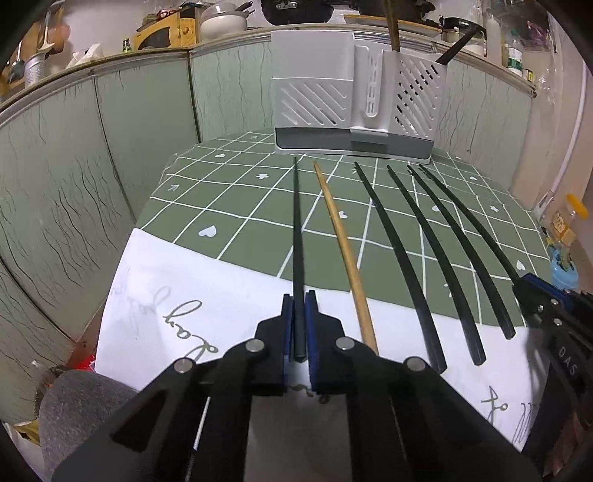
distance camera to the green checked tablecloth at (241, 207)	200 millimetres
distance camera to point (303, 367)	99 millimetres
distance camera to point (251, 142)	346 millimetres
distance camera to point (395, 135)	268 millimetres
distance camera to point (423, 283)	134 millimetres
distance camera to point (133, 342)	105 millimetres
